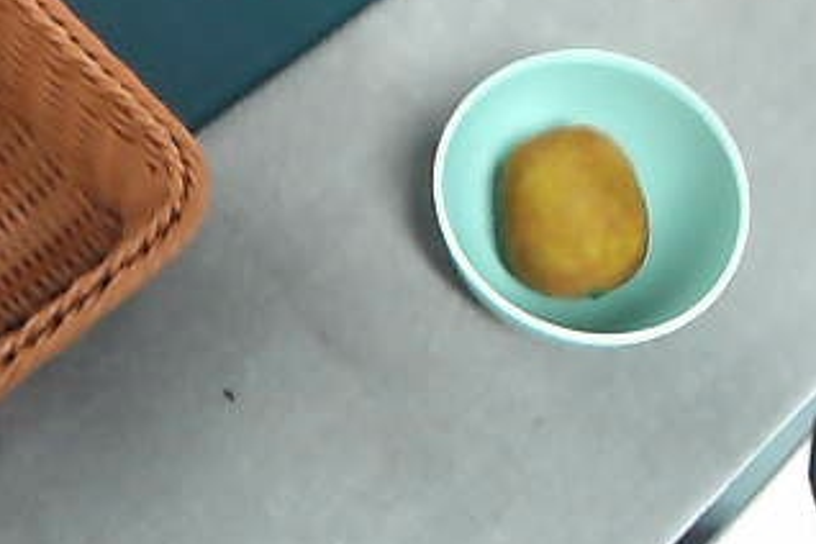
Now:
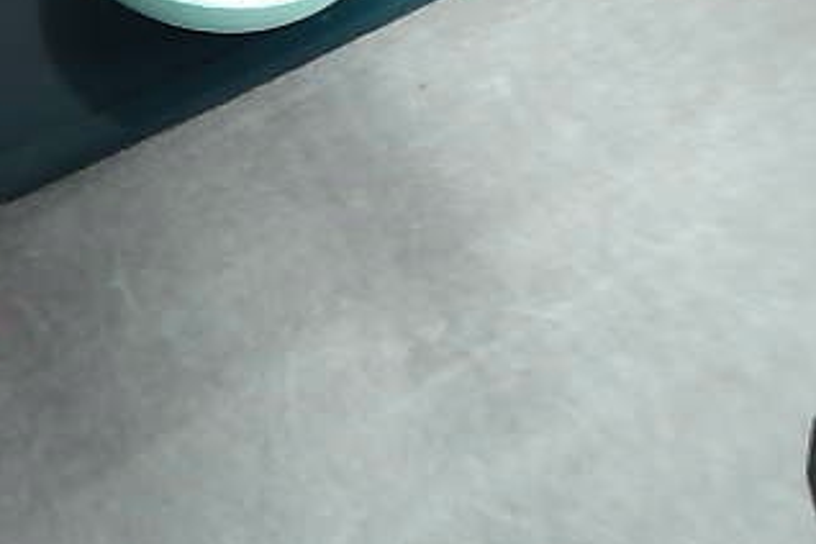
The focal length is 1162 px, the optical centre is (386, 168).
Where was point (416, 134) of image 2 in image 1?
[447, 39]
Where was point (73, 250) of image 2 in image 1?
[239, 155]
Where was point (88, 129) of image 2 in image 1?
[230, 79]
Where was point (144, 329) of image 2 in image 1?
[297, 195]
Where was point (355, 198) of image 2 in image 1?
[415, 88]
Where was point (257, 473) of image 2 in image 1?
[392, 267]
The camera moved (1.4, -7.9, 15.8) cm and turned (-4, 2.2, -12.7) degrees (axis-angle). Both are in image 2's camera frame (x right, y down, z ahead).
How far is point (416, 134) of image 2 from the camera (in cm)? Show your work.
In image 1: (447, 39)
Lens distortion: small
Without the rotation = (447, 39) rotated by (4, -2.2, 12.7) degrees = (439, -31)
Parallax in y = -31 − 134 = -165 px
Pixels from centre = -31 − 168 = -199 px
Depth = (focal length × move down − pixels from centre × move ahead) ÷ parallax = (1162 × (-7.9) − (-199) × 15.8) ÷ (-165) = (-9179.8 − (-3144.2)) ÷ (-165) = -6035.6 ÷ (-165) = 36.6 cm
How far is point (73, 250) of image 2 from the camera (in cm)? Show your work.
In image 1: (239, 155)
Lens distortion: small
Without the rotation = (239, 155) rotated by (4, -2.2, 12.7) degrees = (209, 37)
Parallax in y = 37 − 250 = -213 px
Pixels from centre = 37 − 168 = -131 px
Depth = (focal length × move down − pixels from centre × move ahead) ÷ parallax = (1162 × (-7.9) − (-131) × 15.8) ÷ (-213) = (-9179.8 − (-2069.8)) ÷ (-213) = -7110 ÷ (-213) = 33.4 cm
